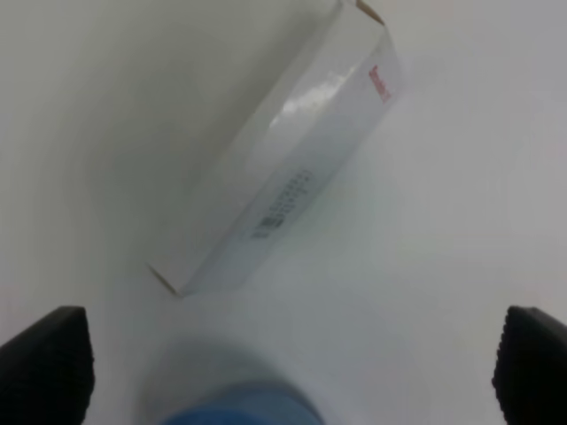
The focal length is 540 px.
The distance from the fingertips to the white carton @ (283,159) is 12.0 centimetres.
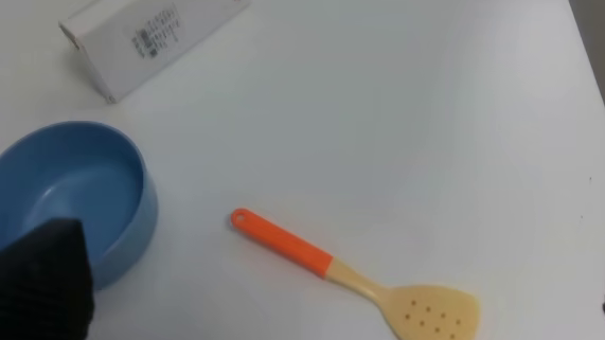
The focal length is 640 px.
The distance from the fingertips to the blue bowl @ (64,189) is 41.4 centimetres.
